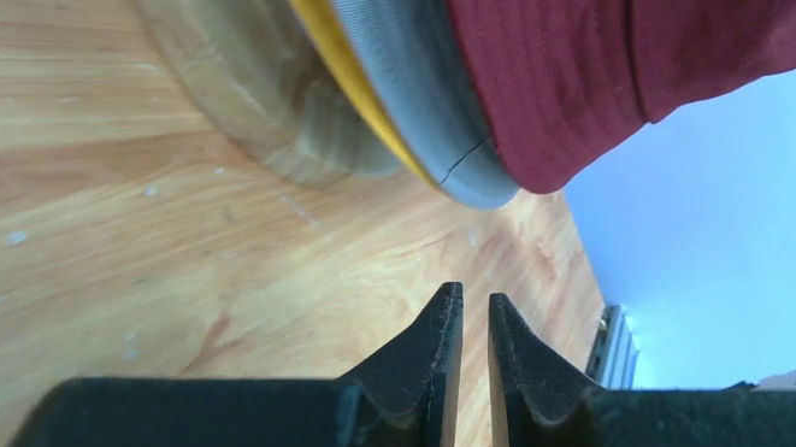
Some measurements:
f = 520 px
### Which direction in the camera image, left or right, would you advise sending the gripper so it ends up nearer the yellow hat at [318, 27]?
left

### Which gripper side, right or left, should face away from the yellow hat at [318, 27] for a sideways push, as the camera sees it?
right

